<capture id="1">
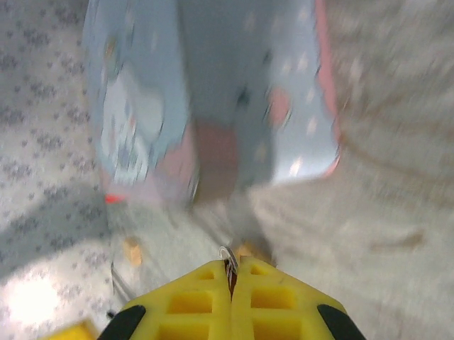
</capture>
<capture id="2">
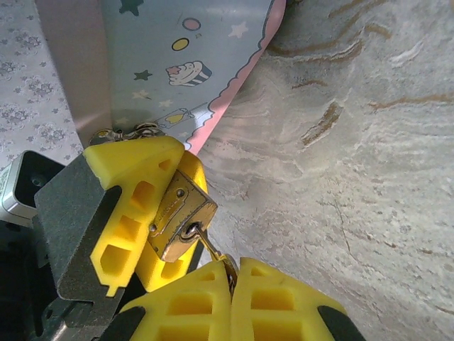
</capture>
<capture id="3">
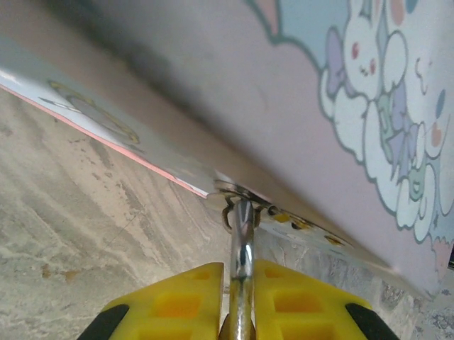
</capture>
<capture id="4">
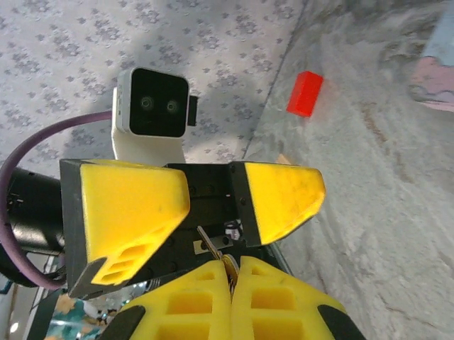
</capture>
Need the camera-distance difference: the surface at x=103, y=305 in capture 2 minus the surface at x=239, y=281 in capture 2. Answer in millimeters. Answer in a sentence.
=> The extra depth of the surface at x=103, y=305 in capture 2 over the surface at x=239, y=281 in capture 2 is 22 millimeters.
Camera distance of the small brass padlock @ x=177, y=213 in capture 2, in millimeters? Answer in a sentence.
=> The distance between the lens and the small brass padlock @ x=177, y=213 in capture 2 is 107 millimeters.
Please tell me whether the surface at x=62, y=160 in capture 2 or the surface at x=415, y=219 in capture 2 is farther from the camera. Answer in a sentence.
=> Comparing the surface at x=62, y=160 in capture 2 with the surface at x=415, y=219 in capture 2, the object at greater depth is the surface at x=62, y=160 in capture 2.
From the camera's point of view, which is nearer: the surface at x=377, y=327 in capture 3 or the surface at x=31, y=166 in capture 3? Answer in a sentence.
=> Weighing the surface at x=377, y=327 in capture 3 against the surface at x=31, y=166 in capture 3 for camera distance, the nearer is the surface at x=377, y=327 in capture 3.
